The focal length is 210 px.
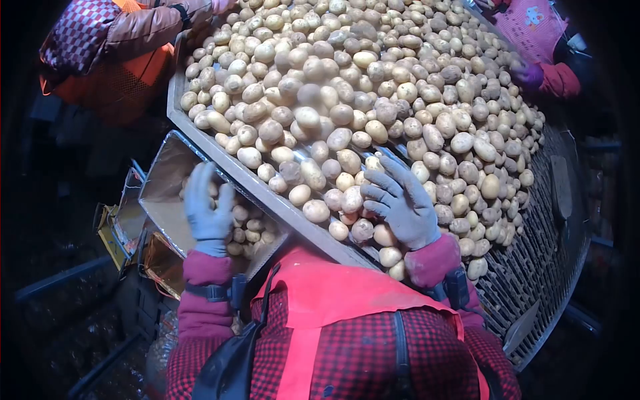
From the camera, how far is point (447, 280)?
260 mm

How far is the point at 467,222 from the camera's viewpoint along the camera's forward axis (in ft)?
1.13

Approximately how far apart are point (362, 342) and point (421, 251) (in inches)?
8.20

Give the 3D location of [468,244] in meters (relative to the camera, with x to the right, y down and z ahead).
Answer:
(0.328, 0.088, 0.342)

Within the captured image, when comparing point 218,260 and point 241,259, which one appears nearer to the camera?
point 218,260

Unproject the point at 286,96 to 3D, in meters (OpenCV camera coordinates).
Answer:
(-0.055, -0.208, 0.363)

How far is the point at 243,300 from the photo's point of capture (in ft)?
1.45

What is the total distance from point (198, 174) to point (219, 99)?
0.586ft

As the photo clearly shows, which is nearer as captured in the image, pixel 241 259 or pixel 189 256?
pixel 189 256

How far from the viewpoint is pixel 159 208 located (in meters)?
0.49

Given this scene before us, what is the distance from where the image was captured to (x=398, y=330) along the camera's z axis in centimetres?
14.5

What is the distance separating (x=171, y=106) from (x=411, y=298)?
0.61 metres

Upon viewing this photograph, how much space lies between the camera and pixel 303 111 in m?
0.34

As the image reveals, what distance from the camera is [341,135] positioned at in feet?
1.22

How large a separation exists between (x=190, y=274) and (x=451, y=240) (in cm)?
44.1

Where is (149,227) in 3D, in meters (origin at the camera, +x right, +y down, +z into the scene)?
(-0.556, 0.082, 0.522)

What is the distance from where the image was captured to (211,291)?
0.30 m

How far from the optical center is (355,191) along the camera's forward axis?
343 mm

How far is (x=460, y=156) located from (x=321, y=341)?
41.2 centimetres

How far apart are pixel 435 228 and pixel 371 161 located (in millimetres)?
173
